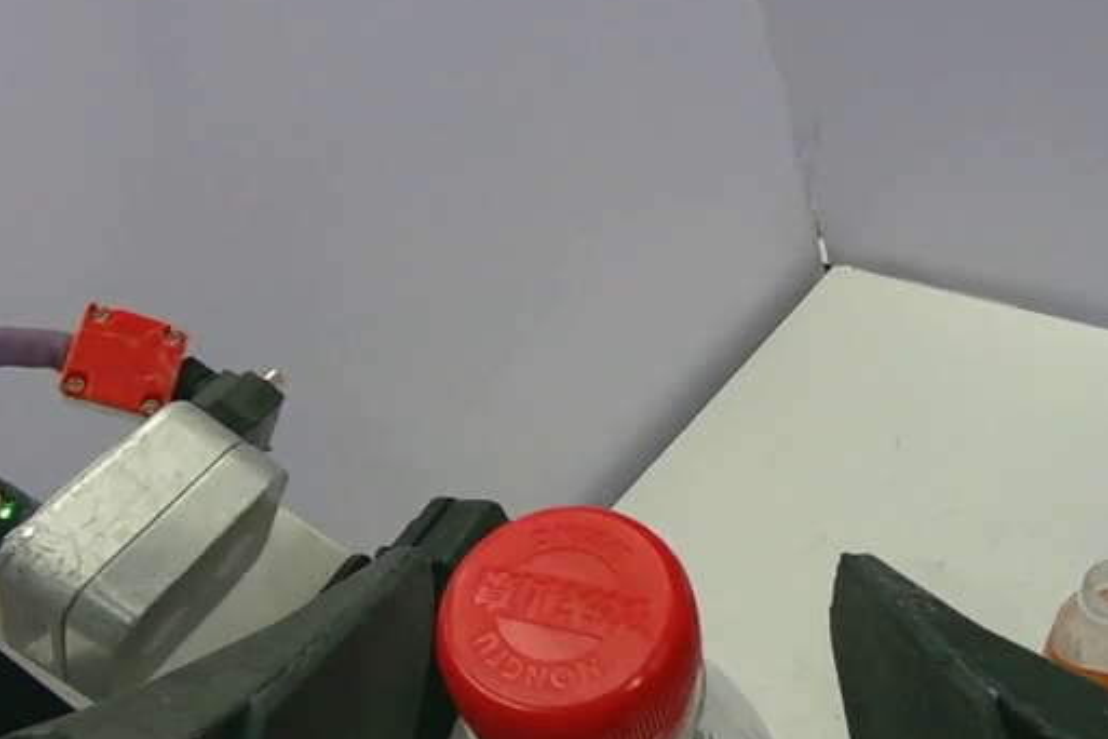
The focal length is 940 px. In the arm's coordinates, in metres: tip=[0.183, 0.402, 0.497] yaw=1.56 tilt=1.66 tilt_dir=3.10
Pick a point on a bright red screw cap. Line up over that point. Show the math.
Bright red screw cap: pixel (569, 612)
Where the gripper would land: below the image
Offset right in the image ≈ 0.000 m
Offset up in the image ≈ -0.024 m, after correcting for the viewing angle (in raw pixels, the point is above the landing spot)
Image right, in the arm's axes = (cos(yaw), sin(yaw)) = (cos(1.56), sin(1.56)) = (0.011, 1.000)
Image up, in the arm's axes = (-sin(yaw), cos(yaw)) = (-1.000, 0.011)
Move = offset right · image right + offset up · image up = 0.000 · (0.011, 1.000) + (-0.024) · (-1.000, 0.011) = (0.024, 0.000) m
Goal = tip + move = (0.183, 0.402) + (0.024, 0.000) = (0.207, 0.402) m
Distance to move = √(0.024² + 0.000²) = 0.024 m
Lined up already (within 0.02 m)? 0.024 ≥ 0.02, so no
